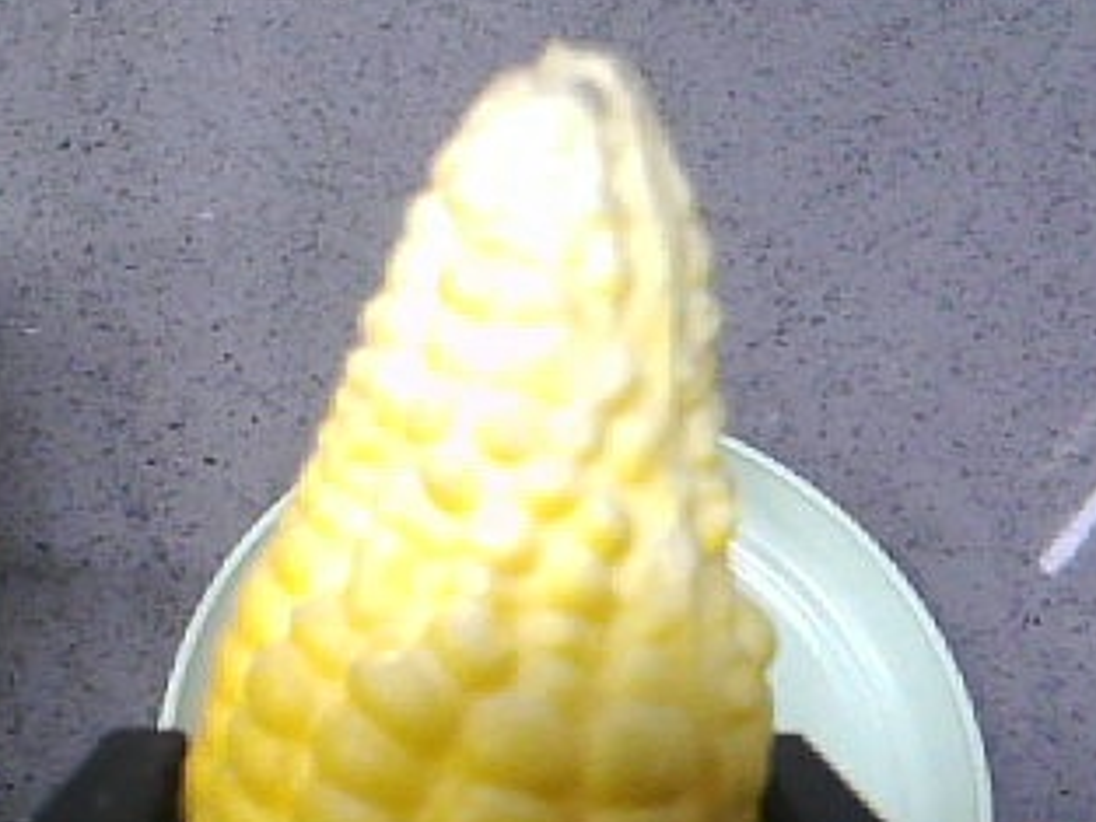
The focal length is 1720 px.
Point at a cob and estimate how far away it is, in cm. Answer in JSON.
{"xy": [474, 781], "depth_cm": 9.5}
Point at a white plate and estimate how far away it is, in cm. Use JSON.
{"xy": [870, 690], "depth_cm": 41.2}
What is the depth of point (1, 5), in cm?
51.3
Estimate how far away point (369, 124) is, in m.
0.498
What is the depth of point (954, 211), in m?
0.491
